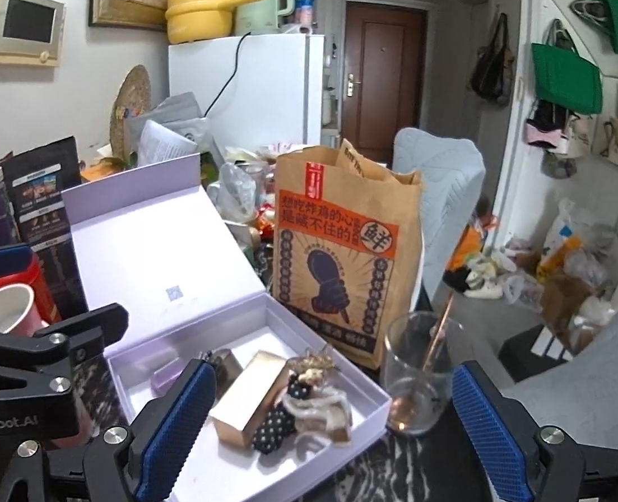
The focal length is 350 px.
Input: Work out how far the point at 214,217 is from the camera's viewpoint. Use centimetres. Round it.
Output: Its depth is about 50 cm.
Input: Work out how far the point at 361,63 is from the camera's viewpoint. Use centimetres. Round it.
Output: Its depth is about 339 cm.
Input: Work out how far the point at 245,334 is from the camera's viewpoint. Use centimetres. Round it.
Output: Its depth is about 44 cm.
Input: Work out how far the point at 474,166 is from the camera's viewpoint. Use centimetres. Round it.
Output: Its depth is about 55 cm.
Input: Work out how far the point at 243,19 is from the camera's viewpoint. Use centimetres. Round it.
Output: Its depth is about 91 cm.
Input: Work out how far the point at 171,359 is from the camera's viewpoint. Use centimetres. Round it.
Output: Its depth is about 38 cm.
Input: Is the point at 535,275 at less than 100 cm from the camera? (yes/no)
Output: No.
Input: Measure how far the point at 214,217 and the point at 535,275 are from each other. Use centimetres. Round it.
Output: I'd say 199 cm.
